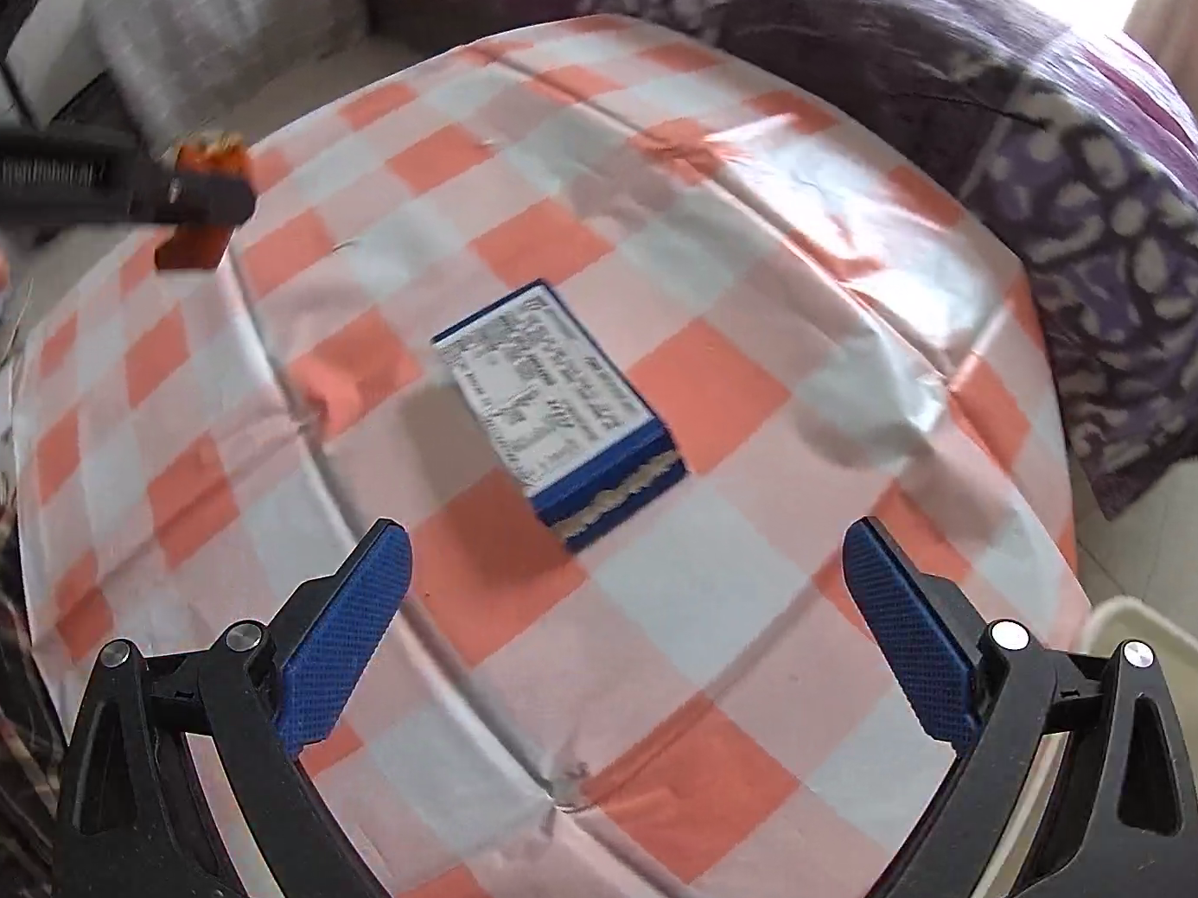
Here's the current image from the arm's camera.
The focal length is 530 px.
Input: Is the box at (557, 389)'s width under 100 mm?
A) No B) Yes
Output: B
